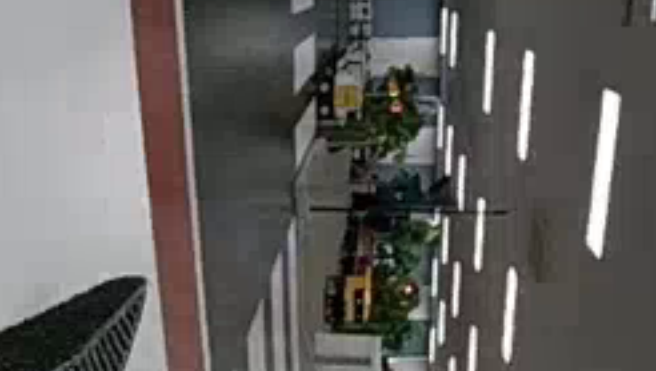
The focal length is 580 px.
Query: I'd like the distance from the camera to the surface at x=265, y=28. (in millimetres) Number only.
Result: 5142
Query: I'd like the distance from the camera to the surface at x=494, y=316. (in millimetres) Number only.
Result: 7123
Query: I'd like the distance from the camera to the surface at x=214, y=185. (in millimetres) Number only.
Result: 3697
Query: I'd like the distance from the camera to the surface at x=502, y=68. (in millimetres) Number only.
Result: 7431
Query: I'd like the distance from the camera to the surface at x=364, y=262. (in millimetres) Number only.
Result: 9606
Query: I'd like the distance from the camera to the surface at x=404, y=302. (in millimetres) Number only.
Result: 9400
